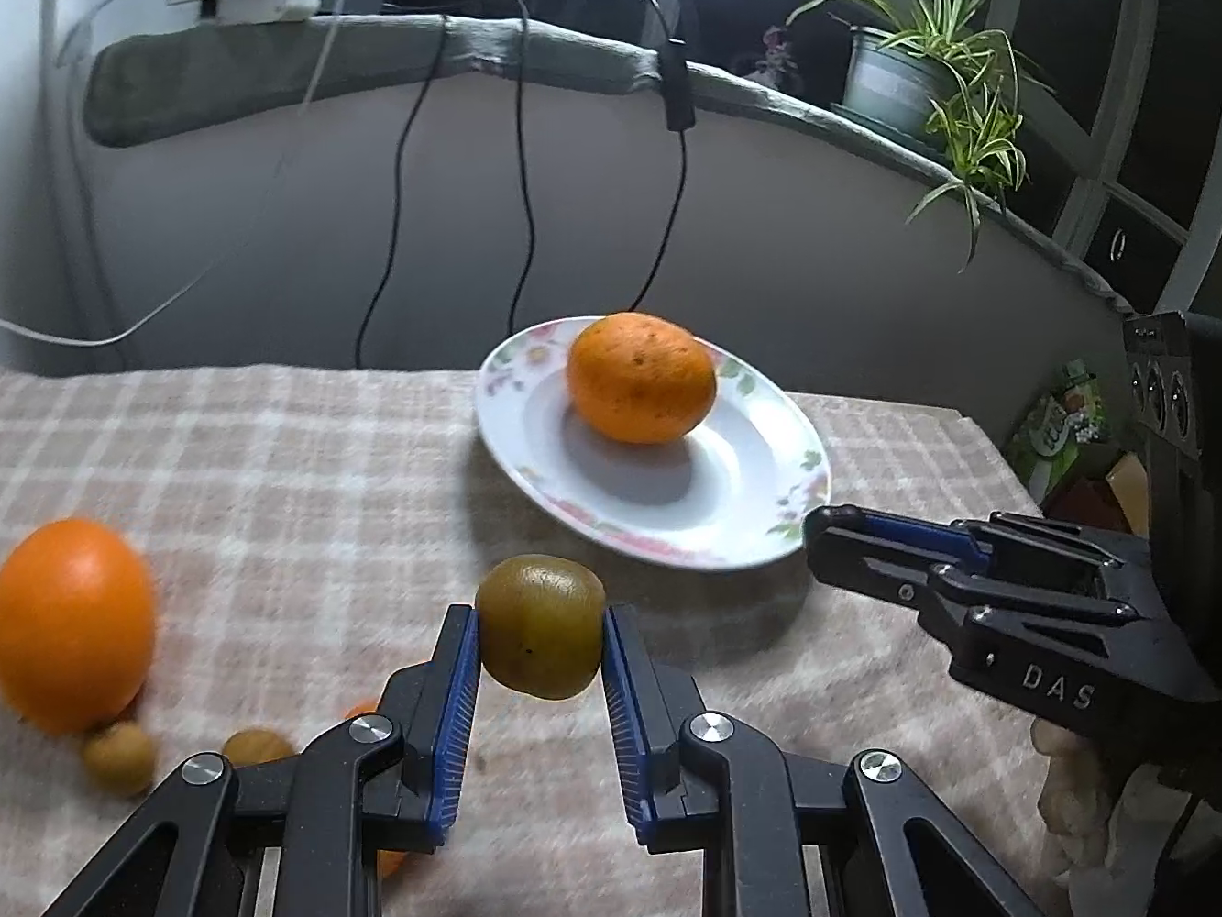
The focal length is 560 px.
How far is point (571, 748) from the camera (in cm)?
17.5
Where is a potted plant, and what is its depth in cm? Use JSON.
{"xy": [919, 70], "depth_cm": 33.4}
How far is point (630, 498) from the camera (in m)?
0.257
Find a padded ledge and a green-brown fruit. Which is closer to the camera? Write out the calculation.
Padded ledge: pixel (369, 70), depth ≈ 29.0 cm
Green-brown fruit: pixel (541, 624), depth ≈ 11.2 cm
Compare the depths: 11.2 < 29.0
Closer to the camera: green-brown fruit
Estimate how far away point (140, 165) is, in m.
0.298
